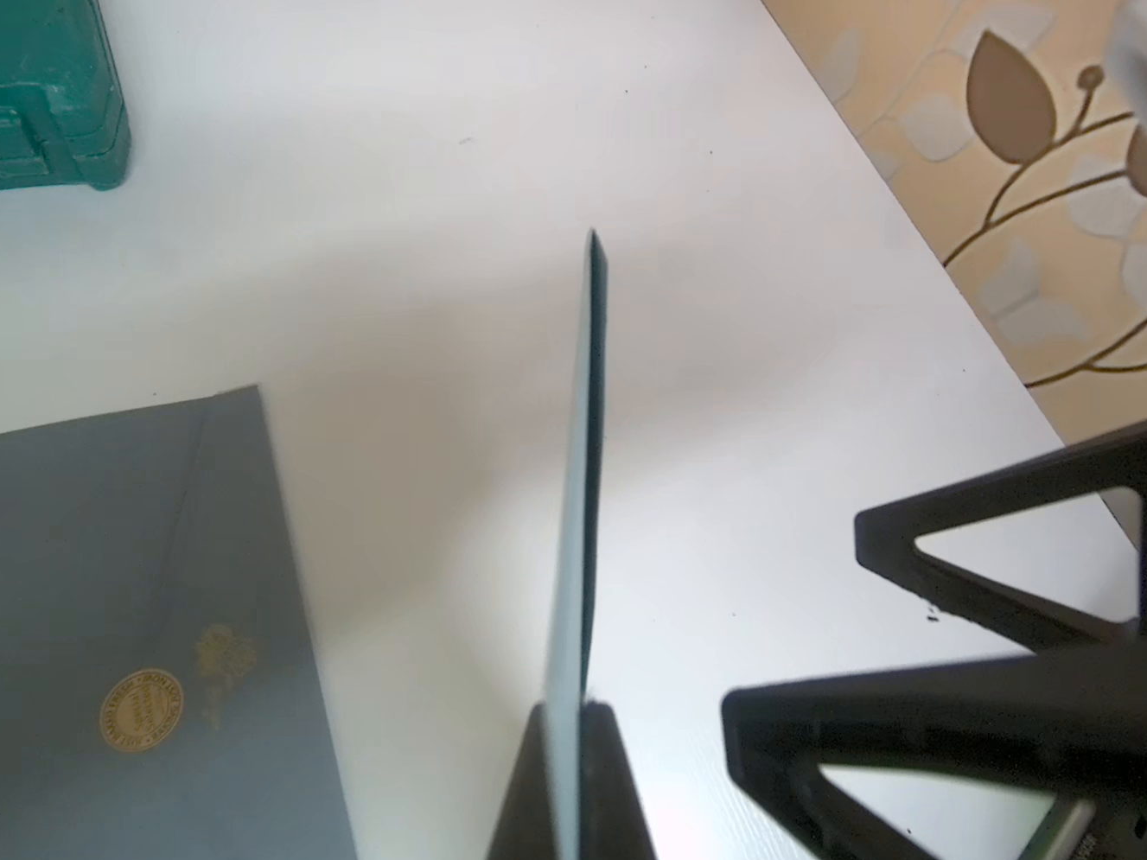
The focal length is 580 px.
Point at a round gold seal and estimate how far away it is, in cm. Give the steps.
Location: (139, 716)
Opposite edges: (116, 685), (166, 735)
Apparent size = √((166 − 116)² + (735 − 685)²) = 71 px
Physical size ≈ 2.5 cm
Depth = focal length × physical size / apparent size = 580 × 2.5 / 71 = 20.4 cm
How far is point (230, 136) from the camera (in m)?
0.31
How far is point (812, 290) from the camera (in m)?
0.42
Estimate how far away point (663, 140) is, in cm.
43.3
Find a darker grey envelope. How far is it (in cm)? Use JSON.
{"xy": [128, 809], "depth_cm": 19.7}
